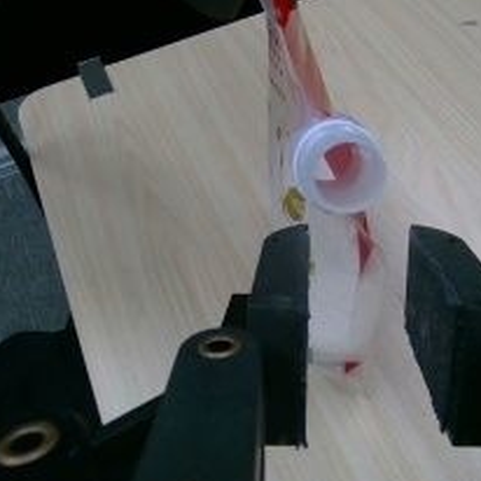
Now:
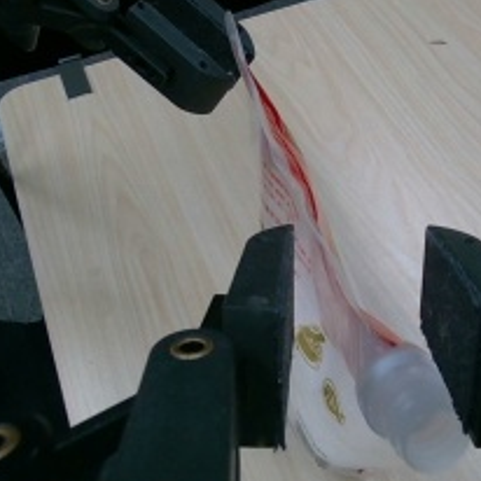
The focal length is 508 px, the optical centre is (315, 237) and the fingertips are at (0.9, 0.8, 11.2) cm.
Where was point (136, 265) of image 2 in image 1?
[168, 264]
